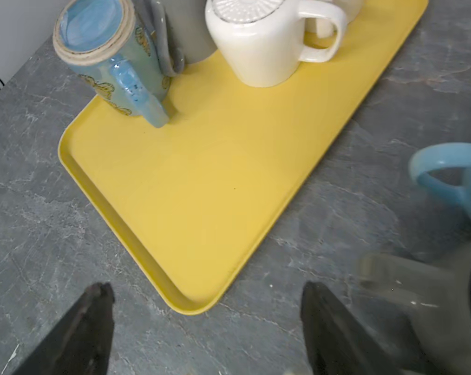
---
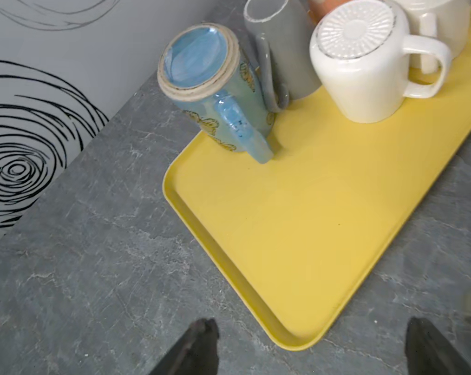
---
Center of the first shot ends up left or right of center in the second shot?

right

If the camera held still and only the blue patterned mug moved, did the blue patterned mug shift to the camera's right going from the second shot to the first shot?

no

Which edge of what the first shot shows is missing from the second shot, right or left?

right

